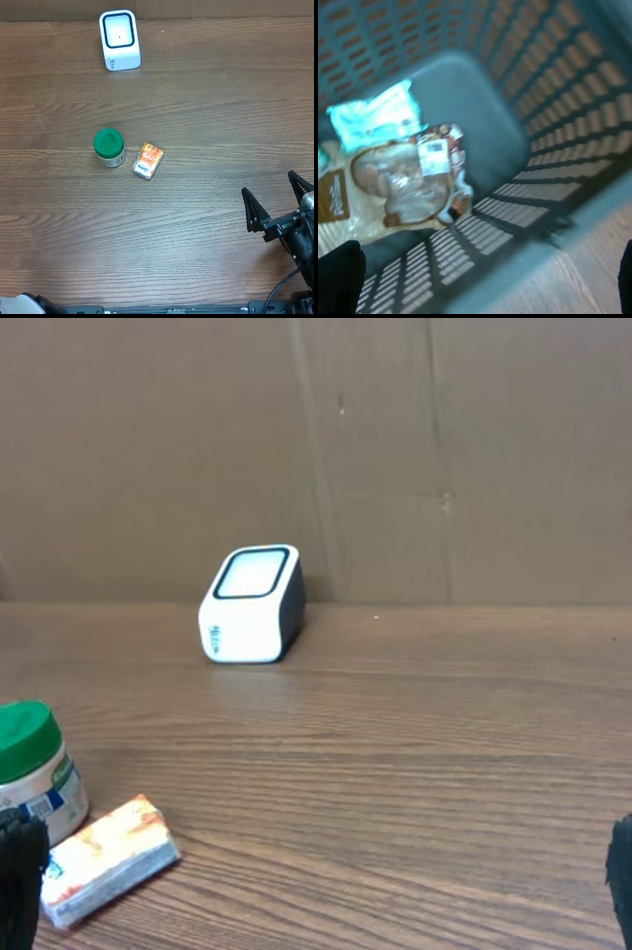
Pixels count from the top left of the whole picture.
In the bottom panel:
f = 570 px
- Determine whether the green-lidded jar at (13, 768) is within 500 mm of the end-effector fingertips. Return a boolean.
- true
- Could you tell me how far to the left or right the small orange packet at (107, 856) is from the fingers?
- 14 cm to the left
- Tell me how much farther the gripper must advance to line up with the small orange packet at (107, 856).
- about 17 cm
